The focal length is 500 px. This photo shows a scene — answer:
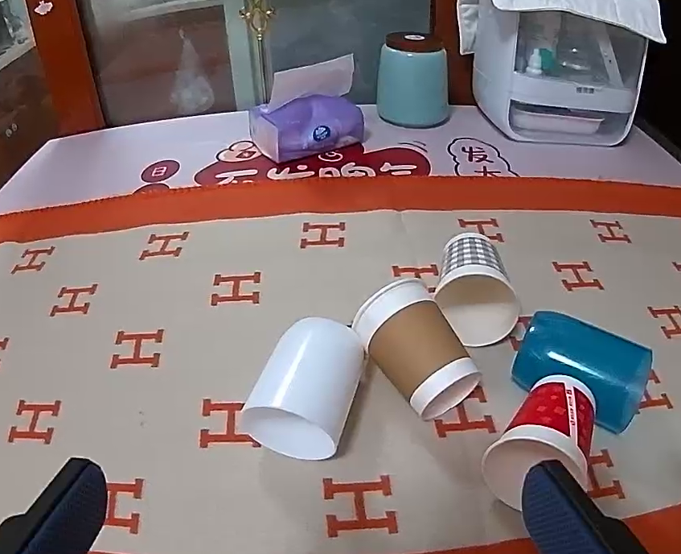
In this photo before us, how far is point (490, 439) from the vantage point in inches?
13.32

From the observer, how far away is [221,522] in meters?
0.290

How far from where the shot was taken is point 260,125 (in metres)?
0.652

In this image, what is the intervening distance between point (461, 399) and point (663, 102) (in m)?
2.737

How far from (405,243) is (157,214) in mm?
294

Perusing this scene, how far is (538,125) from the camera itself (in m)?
0.698

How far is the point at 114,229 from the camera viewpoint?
0.549 m

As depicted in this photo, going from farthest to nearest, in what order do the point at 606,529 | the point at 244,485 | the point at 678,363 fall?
the point at 678,363 > the point at 244,485 > the point at 606,529

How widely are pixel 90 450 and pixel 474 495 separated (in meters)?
0.285

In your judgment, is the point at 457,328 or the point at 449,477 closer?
the point at 449,477

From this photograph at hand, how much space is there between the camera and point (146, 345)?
40.9 centimetres

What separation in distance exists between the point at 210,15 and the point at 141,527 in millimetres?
766

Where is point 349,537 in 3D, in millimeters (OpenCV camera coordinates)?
(7, 165, 285)

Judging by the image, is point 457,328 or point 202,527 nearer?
point 202,527

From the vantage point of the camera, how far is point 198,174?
2.102 feet

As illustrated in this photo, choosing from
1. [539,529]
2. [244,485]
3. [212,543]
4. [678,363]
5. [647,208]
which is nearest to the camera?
[539,529]

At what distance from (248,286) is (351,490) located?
0.228 meters

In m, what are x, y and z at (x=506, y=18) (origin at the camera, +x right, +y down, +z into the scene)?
(0.233, -0.361, 0.595)

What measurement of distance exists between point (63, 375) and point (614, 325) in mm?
511

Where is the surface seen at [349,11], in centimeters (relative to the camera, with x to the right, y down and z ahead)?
(2.1, -45.4, 76.1)

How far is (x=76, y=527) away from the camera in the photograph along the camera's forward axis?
85 millimetres

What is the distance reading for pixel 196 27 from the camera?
74.6 cm
